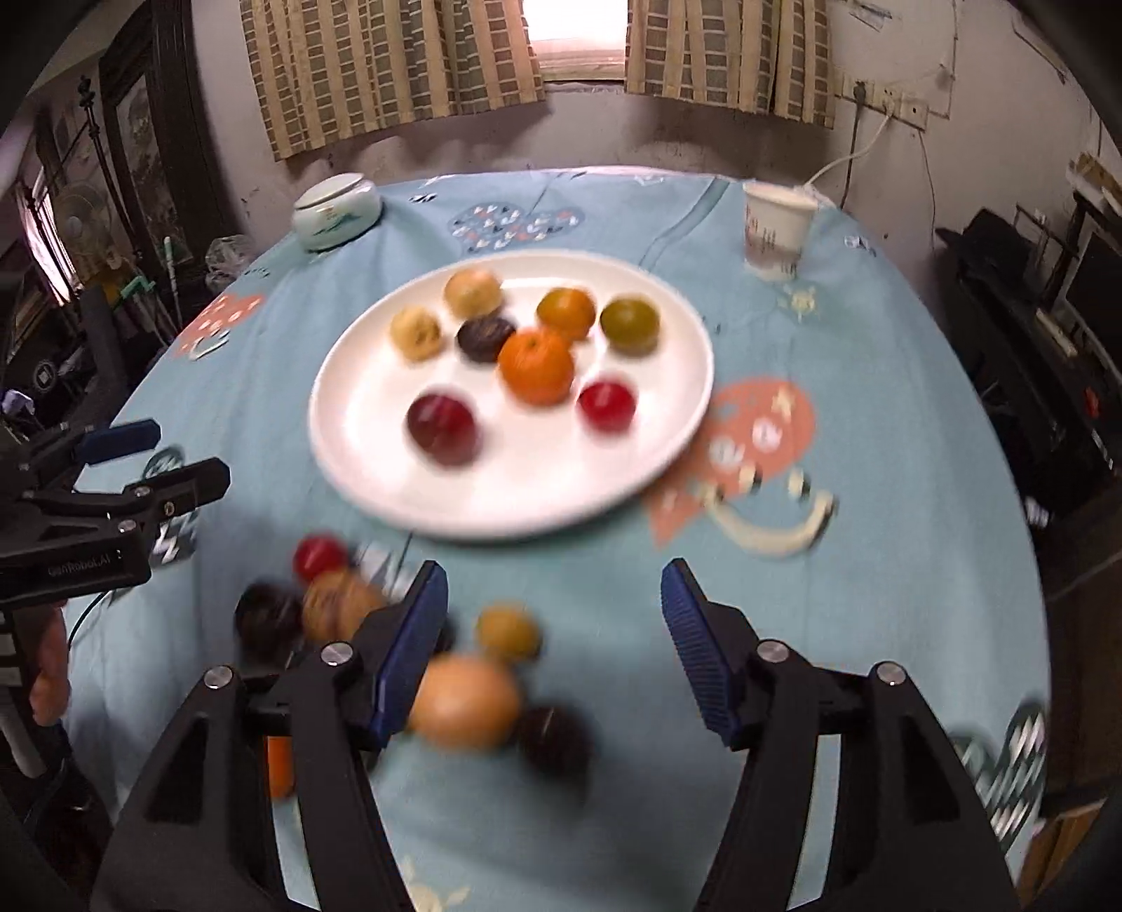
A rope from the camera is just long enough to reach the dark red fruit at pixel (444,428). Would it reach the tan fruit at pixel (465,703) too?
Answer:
Yes.
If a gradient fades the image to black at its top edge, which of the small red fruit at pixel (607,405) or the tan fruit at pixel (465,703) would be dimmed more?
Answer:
The small red fruit.
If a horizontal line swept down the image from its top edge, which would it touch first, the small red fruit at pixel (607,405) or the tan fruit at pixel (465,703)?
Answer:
The small red fruit.
